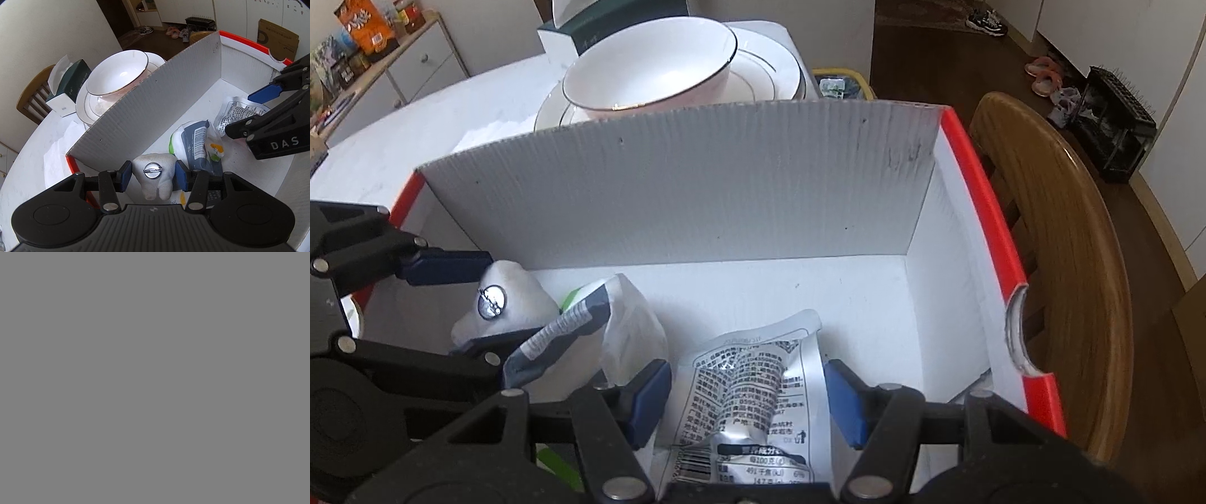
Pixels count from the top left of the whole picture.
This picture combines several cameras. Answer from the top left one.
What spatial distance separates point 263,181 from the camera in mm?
148

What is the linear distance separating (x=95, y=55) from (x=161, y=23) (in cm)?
167.5

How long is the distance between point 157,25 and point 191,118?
8.411ft

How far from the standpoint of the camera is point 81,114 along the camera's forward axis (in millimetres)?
253

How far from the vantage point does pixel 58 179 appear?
0.250m

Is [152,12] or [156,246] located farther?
[152,12]

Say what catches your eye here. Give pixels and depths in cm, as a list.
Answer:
- white tooth-shaped plush (155, 174): 14.3 cm

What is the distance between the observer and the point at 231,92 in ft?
0.774

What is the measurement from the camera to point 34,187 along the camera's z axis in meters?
0.266

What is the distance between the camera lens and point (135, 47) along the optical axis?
200.2 cm

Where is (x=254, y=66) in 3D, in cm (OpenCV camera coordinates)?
(15.7, -9.7, 16.8)

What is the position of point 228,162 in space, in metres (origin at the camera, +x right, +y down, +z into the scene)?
(0.105, 0.047, 0.181)

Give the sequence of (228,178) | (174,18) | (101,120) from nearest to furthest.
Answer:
(228,178), (101,120), (174,18)

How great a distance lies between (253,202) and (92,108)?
28.3 cm

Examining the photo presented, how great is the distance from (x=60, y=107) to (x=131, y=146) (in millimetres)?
256

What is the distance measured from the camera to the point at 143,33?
2.160 metres

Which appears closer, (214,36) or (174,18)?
(214,36)

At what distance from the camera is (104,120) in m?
0.147
